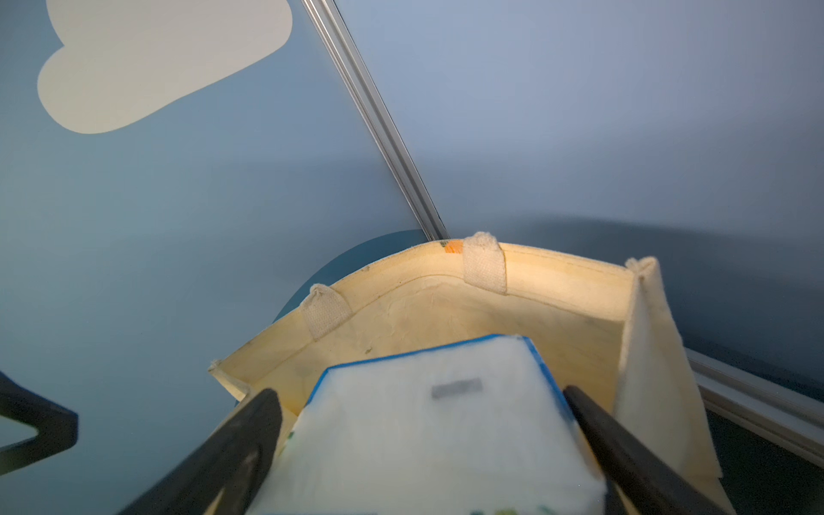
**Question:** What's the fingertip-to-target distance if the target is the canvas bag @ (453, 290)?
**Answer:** Looks like 5.4 inches.

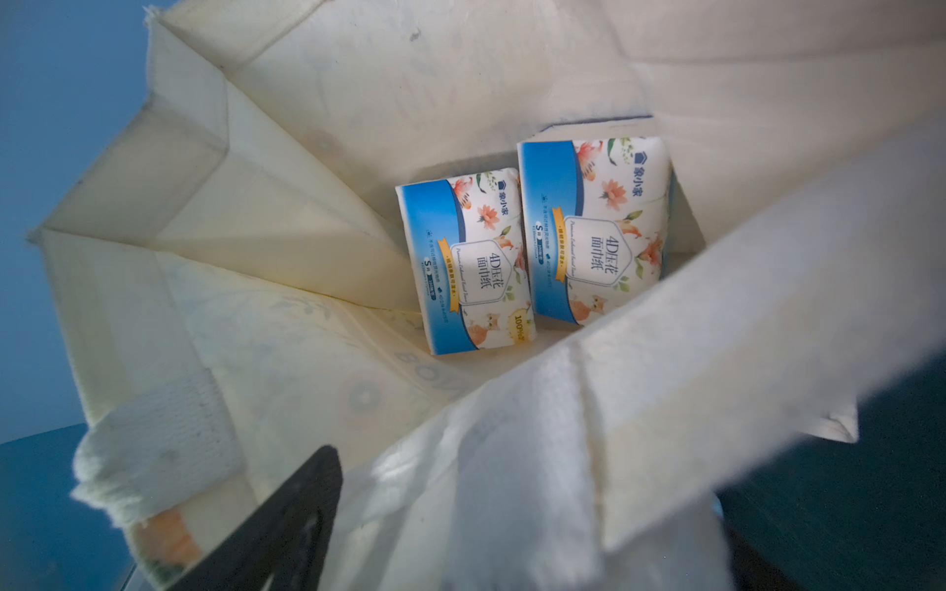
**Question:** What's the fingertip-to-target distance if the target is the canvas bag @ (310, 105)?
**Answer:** Looks like 8.2 inches.

